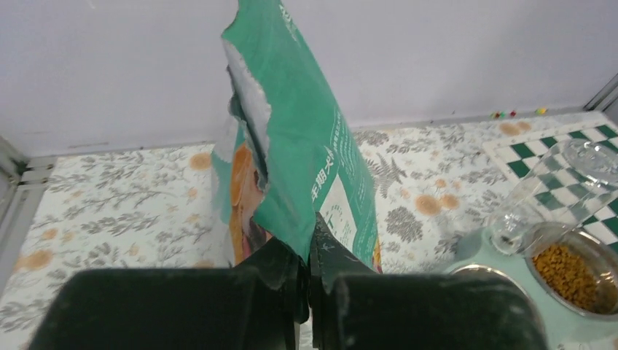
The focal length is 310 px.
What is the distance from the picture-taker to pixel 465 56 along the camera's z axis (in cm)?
55.0

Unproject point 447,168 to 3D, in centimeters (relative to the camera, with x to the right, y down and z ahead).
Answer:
(24.9, -1.7, 56.6)

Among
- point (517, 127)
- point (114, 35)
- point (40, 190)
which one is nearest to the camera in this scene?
point (114, 35)

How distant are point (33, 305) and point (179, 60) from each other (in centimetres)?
36.9

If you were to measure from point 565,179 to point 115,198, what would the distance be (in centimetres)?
58.2

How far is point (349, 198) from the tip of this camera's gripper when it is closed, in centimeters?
3.1

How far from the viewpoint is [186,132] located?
559 mm

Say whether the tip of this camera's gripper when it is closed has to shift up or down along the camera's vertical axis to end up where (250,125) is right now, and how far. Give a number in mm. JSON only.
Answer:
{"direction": "up", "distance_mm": 35}

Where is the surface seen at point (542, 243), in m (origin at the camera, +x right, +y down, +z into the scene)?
(0.272, 0.076, 0.364)

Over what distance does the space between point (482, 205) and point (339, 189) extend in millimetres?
455

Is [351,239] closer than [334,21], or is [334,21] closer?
[351,239]

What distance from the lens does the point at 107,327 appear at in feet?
0.099

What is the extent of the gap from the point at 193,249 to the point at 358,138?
35.0 cm

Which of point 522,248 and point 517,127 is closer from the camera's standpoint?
point 522,248

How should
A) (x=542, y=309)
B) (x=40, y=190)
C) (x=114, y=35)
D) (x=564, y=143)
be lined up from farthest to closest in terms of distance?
(x=40, y=190) → (x=114, y=35) → (x=542, y=309) → (x=564, y=143)

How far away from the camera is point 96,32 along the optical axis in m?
0.400

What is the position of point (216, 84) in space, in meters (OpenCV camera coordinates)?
(-0.149, -0.149, 0.495)

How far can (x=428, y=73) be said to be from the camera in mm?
563

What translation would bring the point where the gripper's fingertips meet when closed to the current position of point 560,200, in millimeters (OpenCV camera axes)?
(254, 4, 163)

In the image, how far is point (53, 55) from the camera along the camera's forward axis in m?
0.412

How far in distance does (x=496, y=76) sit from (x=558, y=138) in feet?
0.627

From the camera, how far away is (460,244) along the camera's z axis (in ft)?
1.493

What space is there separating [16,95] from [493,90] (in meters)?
0.818

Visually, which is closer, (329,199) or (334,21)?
(329,199)

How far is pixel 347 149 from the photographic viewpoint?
168 mm

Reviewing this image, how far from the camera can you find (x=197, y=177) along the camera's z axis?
1.706 ft

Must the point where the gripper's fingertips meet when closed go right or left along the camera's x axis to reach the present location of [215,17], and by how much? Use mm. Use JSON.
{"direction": "left", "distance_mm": 125}
